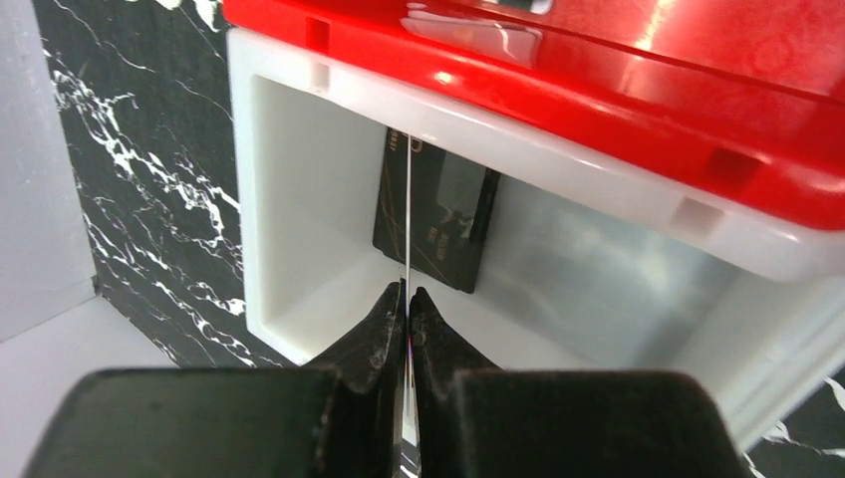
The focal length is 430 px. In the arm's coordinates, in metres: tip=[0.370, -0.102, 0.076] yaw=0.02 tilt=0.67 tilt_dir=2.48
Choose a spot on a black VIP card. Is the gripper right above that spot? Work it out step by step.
Black VIP card: pixel (452, 184)
Spot straight below the gripper: (472, 235)
Offset right in the picture ≈ -0.010 m
Offset up in the picture ≈ 0.022 m
Picture right, in the arm's axes = (cos(yaw), sin(yaw)) = (cos(0.02), sin(0.02)) = (1.000, 0.020)
Picture up, in the arm's axes = (-sin(yaw), cos(yaw)) = (-0.020, 1.000)
Move = offset right · picture right + offset up · picture up = -0.010 · (1.000, 0.020) + 0.022 · (-0.020, 1.000) = (-0.010, 0.022) m
New position = tip + move = (0.370, -0.102) + (-0.010, 0.022) = (0.360, -0.080) m
Length of the move = √((-0.010)² + 0.022²) = 0.024 m
Lined up (within 0.02 m)? 0.024 ≥ 0.02, so no
